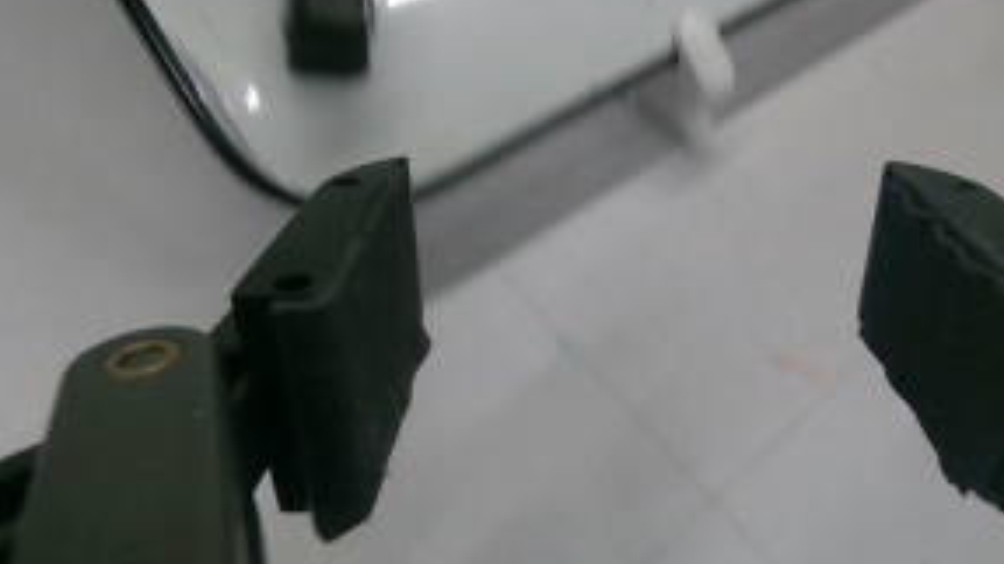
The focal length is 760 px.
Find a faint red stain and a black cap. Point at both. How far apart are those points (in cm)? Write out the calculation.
Faint red stain: pixel (799, 369), depth ~ 18.9 cm
Black cap: pixel (327, 8), depth ~ 14.8 cm
Difference in the image plane ~ 12.7 cm
Depth difference = 18.9 - 14.8 = 4.1 cm
Straight-line distance = sqrt(difference in the image plane**2 + depth difference**2) = sqrt(12.7**2 + 4.1**2) = 13.3 cm
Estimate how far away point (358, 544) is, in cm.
15.4
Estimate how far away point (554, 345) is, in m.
0.184
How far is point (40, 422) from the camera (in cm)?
16.0
